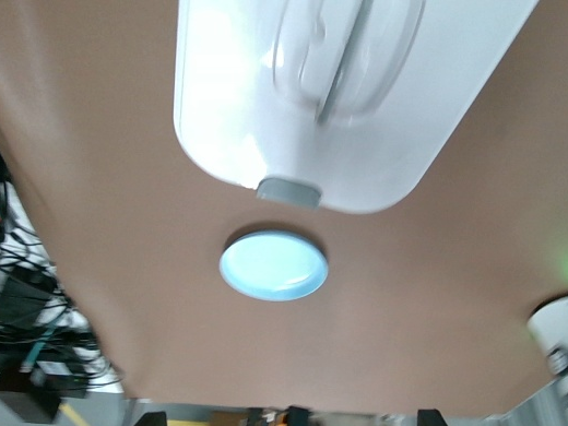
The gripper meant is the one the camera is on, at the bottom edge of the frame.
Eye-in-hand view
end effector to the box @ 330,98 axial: 21.0 cm
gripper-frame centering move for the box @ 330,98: right 2.0 cm, up 17.5 cm
